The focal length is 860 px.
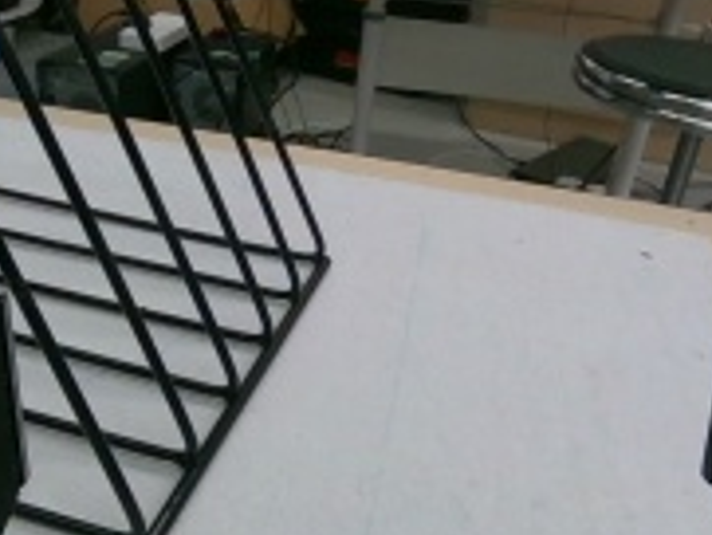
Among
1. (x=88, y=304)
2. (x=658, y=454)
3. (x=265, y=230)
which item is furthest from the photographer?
(x=265, y=230)

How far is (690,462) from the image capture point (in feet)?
0.823

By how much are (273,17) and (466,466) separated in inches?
103.62

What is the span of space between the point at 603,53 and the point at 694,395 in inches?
34.18

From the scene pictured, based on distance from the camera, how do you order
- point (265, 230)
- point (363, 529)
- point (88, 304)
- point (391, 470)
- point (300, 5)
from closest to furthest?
1. point (363, 529)
2. point (391, 470)
3. point (88, 304)
4. point (265, 230)
5. point (300, 5)

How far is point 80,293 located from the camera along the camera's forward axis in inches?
11.17

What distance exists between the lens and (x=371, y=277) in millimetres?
328

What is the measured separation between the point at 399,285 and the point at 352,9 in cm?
260.0

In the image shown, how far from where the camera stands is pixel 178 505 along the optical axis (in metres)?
0.203

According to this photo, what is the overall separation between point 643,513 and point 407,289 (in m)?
0.123

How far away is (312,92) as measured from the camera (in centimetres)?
275.3

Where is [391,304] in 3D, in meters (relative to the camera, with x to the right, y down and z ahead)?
(0.012, 0.014, 0.311)

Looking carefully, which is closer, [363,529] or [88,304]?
[363,529]

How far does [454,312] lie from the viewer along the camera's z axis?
1.020ft

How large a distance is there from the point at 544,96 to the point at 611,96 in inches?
34.60

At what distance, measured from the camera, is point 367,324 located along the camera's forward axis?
296 millimetres

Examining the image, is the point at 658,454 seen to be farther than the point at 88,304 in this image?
No

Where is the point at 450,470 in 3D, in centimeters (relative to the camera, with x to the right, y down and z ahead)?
(2.5, 5.5, 23.3)

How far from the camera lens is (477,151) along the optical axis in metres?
2.479

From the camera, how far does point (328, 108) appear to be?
103.72 inches

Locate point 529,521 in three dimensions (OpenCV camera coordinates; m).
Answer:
(0.043, 0.065, 0.219)

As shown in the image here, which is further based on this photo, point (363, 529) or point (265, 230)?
point (265, 230)

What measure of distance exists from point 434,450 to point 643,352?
3.99 inches
